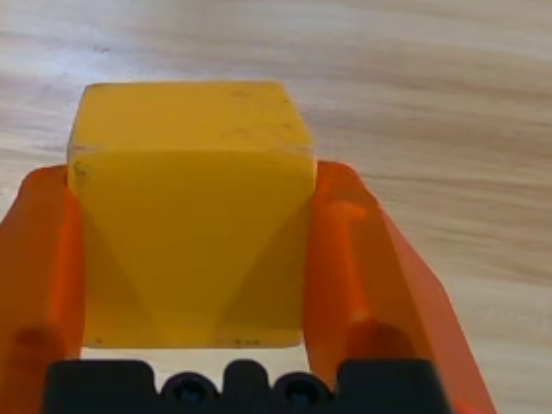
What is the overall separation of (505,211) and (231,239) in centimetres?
21.4

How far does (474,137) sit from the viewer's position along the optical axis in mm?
309

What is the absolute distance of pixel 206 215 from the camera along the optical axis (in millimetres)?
130

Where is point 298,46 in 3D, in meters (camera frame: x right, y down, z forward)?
(0.008, -0.059, 0.286)

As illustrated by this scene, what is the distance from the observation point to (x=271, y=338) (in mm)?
143

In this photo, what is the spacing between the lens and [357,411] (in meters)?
0.080

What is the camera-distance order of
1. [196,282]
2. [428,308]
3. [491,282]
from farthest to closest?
[491,282], [196,282], [428,308]

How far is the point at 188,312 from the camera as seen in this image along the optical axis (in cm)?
13.9

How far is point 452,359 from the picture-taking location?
10.2cm

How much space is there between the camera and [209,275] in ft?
0.446

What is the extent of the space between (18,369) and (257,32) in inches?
8.16

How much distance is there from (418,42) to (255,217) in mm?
180

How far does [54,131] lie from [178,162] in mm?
177

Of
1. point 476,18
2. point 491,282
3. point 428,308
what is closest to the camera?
point 428,308

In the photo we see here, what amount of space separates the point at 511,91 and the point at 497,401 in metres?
0.140

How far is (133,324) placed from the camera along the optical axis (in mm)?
139

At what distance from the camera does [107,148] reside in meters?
0.123

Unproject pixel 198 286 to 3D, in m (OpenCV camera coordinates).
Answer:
(-0.014, 0.014, 0.137)

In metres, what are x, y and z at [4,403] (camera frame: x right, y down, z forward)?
(-0.032, 0.023, 0.089)

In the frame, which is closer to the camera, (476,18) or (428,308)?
(428,308)

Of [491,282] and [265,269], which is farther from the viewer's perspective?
[491,282]

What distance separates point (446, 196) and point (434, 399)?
0.793 ft
